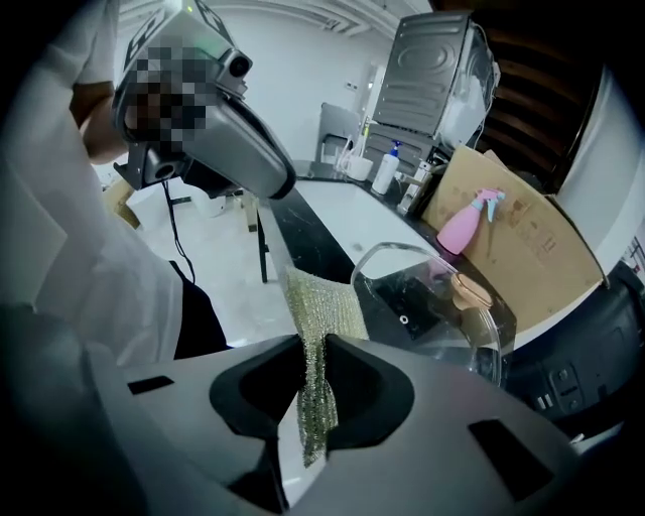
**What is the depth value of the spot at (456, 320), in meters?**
0.190 m

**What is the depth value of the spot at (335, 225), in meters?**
0.319 m

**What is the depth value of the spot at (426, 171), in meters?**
0.383 m

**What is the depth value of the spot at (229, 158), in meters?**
0.064 m

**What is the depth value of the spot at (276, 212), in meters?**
0.291 m

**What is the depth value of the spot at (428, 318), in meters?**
0.186 m

